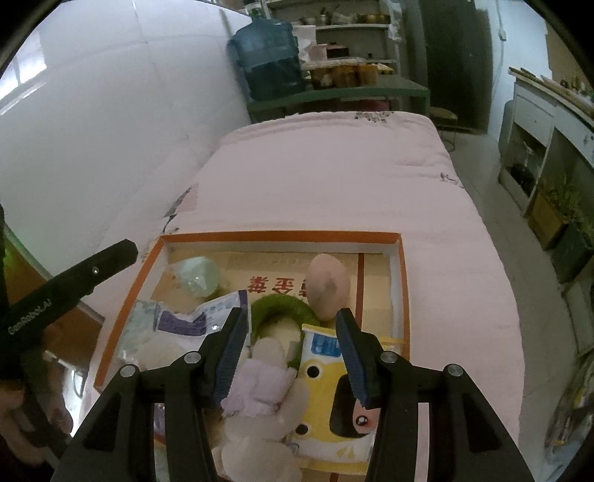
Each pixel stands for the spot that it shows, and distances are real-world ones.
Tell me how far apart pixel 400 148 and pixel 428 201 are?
0.15m

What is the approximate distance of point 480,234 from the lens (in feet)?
0.70

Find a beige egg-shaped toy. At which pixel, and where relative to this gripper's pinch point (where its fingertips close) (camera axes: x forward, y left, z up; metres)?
(329, 286), offset (0.048, -0.027, 0.011)

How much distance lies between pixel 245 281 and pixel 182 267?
0.228ft

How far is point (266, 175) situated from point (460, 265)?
32.3cm

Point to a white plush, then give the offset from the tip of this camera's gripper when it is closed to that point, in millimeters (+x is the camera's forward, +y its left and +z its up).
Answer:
(260,419), offset (-22, 20, -60)

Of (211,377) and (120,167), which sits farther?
(120,167)

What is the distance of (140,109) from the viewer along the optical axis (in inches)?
12.54

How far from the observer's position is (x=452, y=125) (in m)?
1.41

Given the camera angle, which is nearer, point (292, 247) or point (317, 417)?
point (317, 417)

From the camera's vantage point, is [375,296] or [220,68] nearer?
[375,296]

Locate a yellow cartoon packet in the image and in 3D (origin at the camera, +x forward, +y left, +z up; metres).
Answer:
(334, 393), at (0.135, -0.028, -0.096)

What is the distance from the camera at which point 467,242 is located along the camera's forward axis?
21.2 centimetres

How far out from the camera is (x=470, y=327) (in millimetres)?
157

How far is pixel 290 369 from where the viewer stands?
0.13 metres

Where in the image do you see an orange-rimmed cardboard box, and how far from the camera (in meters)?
(282, 235), 0.233 meters

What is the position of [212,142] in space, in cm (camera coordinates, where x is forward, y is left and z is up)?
(60.2, 24.2, 33.6)

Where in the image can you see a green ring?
[282,310]

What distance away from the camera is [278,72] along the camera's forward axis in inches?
30.20

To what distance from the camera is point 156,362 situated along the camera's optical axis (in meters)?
0.13

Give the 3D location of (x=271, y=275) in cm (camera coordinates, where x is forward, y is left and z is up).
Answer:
(23.7, 2.3, -2.3)

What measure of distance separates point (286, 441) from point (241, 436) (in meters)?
0.03
